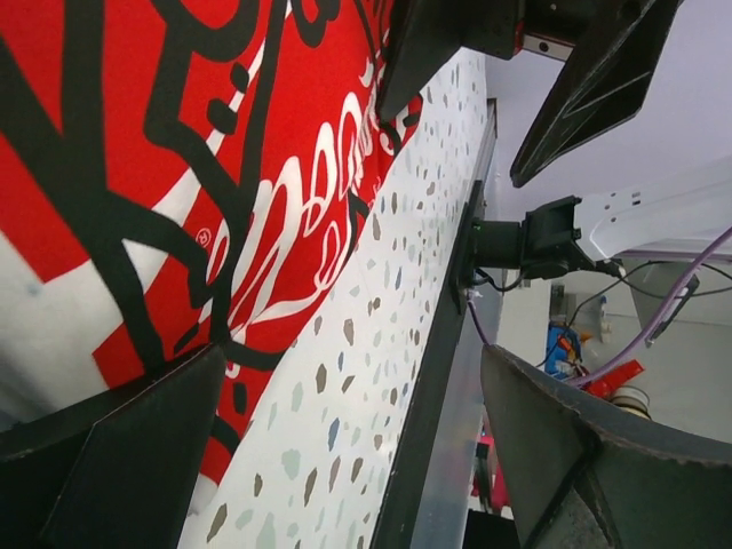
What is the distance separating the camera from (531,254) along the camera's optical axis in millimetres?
537

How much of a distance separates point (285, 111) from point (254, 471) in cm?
14.5

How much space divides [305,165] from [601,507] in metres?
0.122

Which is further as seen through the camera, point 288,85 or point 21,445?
point 288,85

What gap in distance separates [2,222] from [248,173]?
0.063 m

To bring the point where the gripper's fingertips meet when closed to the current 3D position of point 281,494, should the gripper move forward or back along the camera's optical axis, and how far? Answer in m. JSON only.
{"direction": "forward", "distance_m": 0.062}

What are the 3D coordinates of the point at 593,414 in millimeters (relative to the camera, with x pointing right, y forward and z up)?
(43, 86, -26)

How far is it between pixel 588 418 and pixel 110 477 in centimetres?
9.2

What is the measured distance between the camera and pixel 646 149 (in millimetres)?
737

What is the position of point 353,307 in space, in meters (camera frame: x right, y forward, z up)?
(-0.012, 0.272, -0.018)

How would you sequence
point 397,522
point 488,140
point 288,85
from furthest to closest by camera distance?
point 488,140, point 397,522, point 288,85

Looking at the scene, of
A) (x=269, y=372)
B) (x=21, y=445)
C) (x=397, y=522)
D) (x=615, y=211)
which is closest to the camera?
(x=21, y=445)

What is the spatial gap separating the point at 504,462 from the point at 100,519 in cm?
9.5

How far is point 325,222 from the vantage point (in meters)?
0.172

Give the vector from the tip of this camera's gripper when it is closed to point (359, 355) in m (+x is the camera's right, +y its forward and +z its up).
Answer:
(-0.001, 0.139, -0.025)

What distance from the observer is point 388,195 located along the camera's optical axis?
1.031 feet

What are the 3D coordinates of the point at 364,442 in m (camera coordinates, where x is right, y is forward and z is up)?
(-0.006, 0.310, -0.114)

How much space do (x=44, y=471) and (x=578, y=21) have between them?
0.284 m

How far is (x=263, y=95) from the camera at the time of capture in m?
0.124

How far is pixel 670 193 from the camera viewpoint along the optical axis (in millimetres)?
435

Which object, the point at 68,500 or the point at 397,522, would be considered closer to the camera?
the point at 68,500

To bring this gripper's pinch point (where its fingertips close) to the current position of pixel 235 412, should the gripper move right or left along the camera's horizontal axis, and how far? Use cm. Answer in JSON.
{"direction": "left", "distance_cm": 3.9}

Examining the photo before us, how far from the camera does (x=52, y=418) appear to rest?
0.279ft

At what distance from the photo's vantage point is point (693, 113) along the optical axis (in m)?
0.673

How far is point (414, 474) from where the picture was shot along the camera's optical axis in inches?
16.96

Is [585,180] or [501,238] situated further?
[585,180]

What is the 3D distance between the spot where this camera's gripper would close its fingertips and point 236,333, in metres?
0.037
